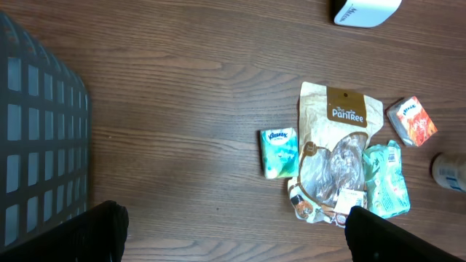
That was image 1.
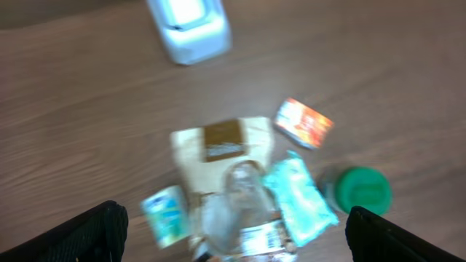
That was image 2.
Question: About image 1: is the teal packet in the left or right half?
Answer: Right.

